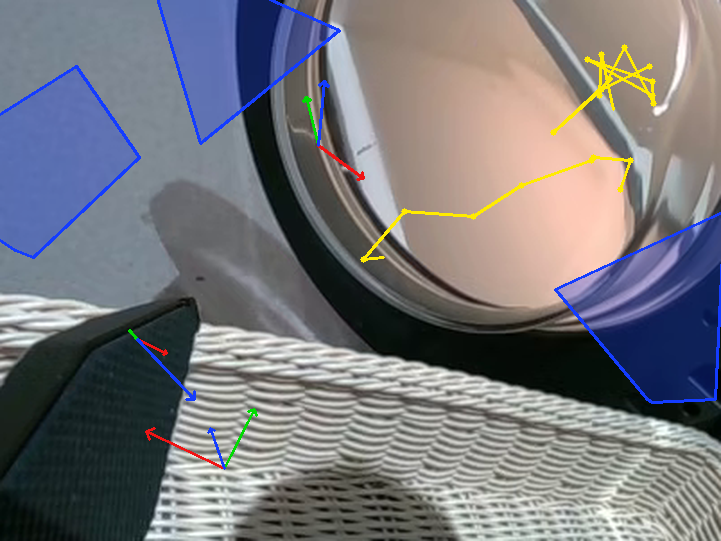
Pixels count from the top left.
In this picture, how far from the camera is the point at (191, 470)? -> The depth is 26.0 cm.
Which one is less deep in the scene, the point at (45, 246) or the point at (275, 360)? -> The point at (275, 360) is nearer the lens.
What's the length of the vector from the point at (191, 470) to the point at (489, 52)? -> Around 25.1 cm, point to point.
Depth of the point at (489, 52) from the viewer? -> Roughly 36.6 cm from the viewpoint.
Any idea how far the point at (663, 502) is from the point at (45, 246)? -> Roughly 58.0 cm in a straight line.
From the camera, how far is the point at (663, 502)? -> 40.2 cm, roughly.
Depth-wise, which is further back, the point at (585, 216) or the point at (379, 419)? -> I think the point at (585, 216).
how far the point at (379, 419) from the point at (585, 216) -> About 16.3 cm apart.
